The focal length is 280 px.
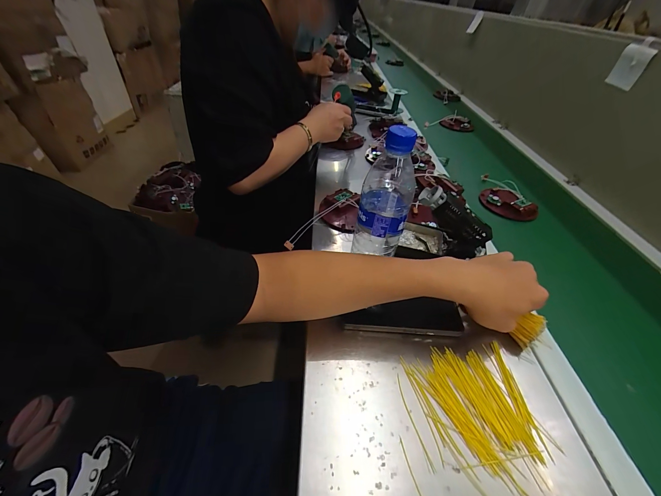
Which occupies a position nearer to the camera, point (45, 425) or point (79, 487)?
point (45, 425)

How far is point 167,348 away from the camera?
1.018 metres

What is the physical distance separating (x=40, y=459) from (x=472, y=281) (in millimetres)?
367

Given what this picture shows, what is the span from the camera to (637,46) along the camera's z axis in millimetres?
601

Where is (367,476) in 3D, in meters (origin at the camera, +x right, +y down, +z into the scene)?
(0.034, 0.212, 0.260)

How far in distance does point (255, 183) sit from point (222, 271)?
296 millimetres

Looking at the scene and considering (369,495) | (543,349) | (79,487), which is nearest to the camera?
(79,487)

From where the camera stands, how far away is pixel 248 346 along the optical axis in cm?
113.8

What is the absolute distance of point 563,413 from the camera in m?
0.317

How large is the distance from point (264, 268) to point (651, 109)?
92.6 cm

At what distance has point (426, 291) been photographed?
0.315 metres

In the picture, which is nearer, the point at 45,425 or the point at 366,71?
the point at 45,425

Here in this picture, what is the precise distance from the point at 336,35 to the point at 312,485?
2530 mm

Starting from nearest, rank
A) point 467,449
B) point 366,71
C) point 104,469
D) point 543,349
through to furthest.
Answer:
point 104,469 → point 467,449 → point 543,349 → point 366,71

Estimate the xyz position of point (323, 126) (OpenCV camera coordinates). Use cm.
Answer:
(-1.5, -26.6, 61.2)

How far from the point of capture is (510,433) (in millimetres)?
294

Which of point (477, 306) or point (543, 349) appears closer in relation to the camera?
point (477, 306)

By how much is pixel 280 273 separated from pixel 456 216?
0.279 metres

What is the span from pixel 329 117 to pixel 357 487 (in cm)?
61.5

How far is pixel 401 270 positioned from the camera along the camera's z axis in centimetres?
31.3

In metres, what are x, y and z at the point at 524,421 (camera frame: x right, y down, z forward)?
(0.209, 0.188, 0.303)

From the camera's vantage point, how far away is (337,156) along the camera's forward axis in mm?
782

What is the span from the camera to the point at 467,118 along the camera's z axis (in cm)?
99.6
